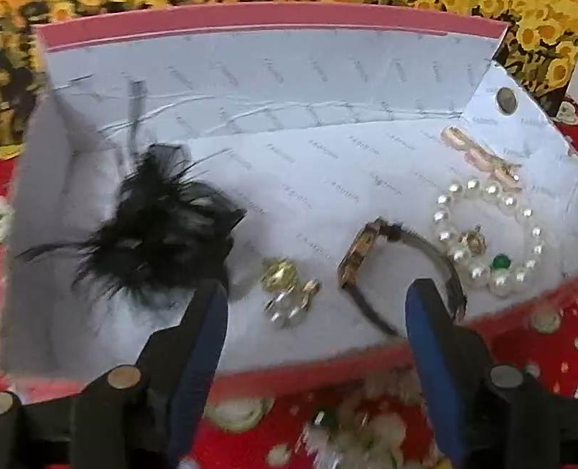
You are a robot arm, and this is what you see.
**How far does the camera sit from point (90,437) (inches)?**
Somewhere near 2.5 in.

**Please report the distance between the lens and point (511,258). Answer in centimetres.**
I'd say 22.2 cm.

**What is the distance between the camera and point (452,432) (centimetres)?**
Maybe 7.3 cm.

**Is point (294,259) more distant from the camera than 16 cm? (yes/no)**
Yes

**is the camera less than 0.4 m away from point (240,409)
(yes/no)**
Yes

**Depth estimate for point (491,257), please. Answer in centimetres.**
It's about 22.1 cm away.

